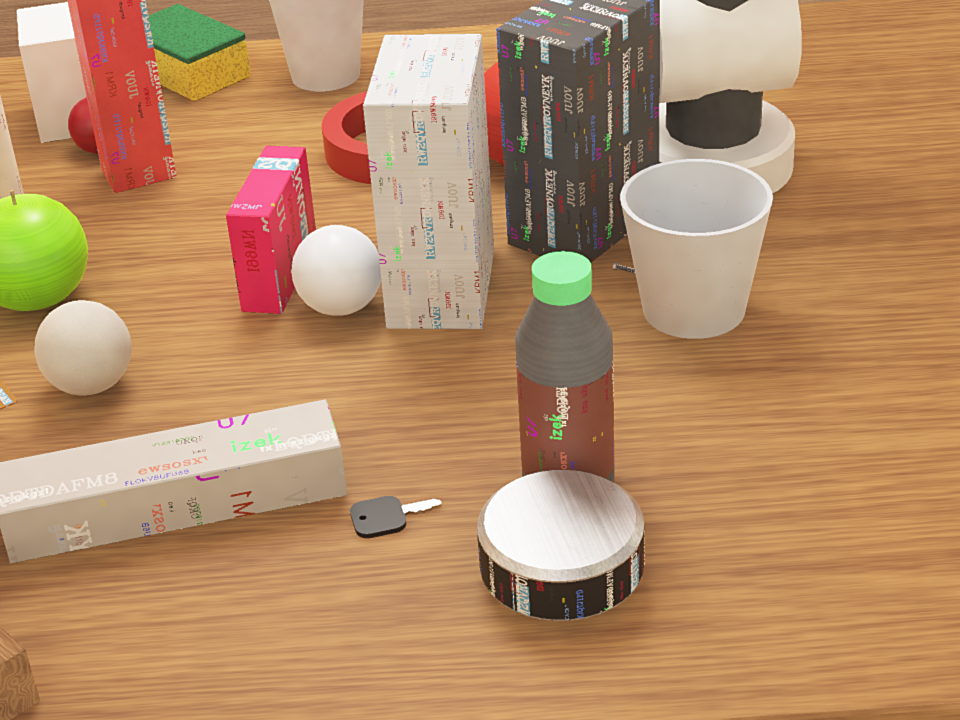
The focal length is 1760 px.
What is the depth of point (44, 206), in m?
1.112
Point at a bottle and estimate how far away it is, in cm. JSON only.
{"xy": [565, 372], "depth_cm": 89.4}
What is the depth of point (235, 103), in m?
1.364
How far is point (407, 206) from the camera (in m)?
1.046
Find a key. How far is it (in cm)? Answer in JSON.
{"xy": [385, 515], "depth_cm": 95.0}
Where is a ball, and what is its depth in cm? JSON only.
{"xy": [336, 270], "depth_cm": 107.8}
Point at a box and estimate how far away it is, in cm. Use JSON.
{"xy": [576, 119], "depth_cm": 107.7}
